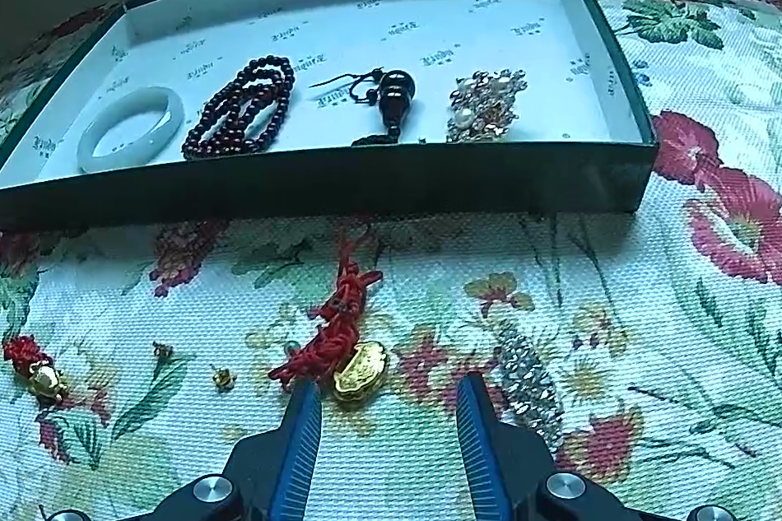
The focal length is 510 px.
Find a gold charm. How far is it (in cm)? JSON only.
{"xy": [360, 371], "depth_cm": 15.4}
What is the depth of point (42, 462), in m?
0.152
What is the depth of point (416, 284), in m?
0.176
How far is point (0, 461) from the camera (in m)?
0.154
